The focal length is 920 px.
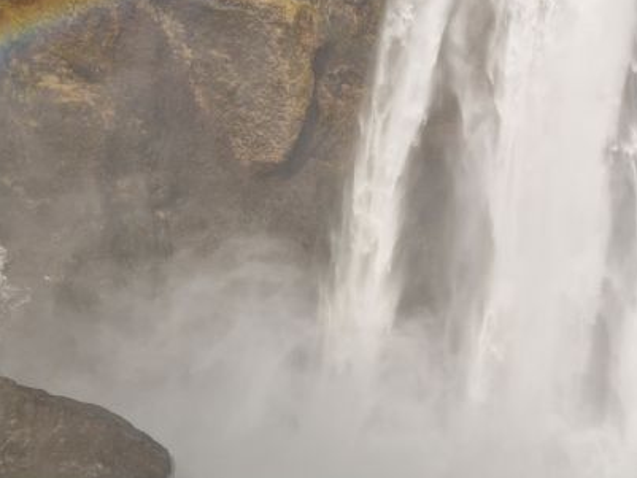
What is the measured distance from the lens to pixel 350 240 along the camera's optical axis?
42010 mm

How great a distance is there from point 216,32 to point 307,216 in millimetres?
8866

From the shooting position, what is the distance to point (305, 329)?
41365 millimetres

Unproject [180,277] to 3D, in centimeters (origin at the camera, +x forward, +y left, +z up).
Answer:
(4064, 561, -150)

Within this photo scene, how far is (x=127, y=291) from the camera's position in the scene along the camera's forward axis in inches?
1566

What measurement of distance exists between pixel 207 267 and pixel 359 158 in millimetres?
8348

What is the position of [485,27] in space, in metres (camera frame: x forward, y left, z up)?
(42.59, -7.92, 10.10)

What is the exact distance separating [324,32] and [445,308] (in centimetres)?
1344

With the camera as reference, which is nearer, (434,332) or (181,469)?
(181,469)

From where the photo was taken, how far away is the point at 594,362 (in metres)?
36.2

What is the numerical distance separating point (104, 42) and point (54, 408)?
677 inches

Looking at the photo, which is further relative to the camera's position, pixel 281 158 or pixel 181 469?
pixel 281 158

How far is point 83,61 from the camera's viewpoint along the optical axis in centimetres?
3827

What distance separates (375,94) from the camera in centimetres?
4301

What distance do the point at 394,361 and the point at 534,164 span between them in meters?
10.6

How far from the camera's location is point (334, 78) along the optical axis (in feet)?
138

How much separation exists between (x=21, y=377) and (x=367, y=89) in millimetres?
18660

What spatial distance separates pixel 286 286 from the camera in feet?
136

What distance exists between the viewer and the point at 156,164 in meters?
39.8

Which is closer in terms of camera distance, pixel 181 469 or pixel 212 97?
pixel 181 469

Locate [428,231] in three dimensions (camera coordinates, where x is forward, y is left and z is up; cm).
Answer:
(4153, -501, 38)
